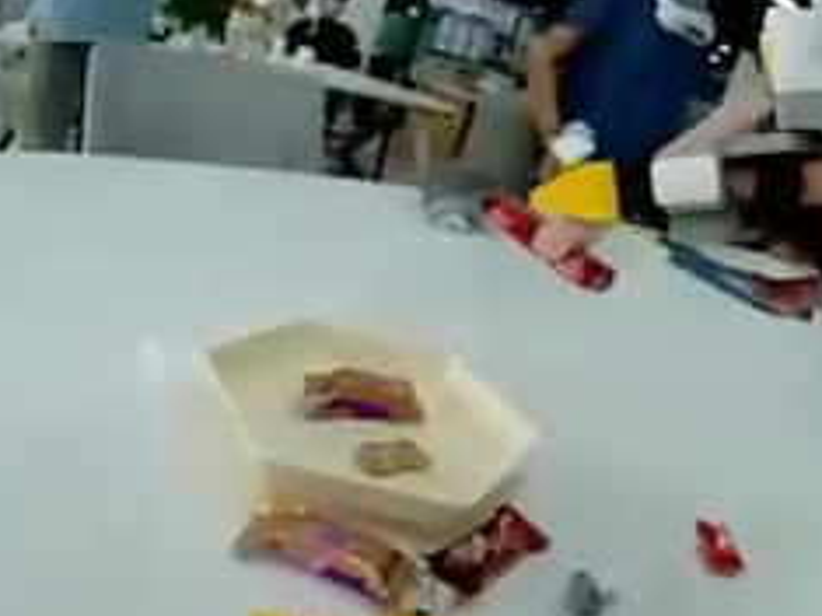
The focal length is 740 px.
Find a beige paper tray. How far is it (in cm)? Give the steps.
Position in the image: (473, 435)
Endpoints: (217, 388), (519, 463)
Span in the image = √((519 − 217)² + (463 − 388)²) = 311 px
Real span ≈ 19.8 cm
Distance = focal length × real span ÷ span in the image = 740 × 19.8 ÷ 311 = 47.1 cm
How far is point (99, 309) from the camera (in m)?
0.529
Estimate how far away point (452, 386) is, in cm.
54.3
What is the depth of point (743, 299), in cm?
126.6
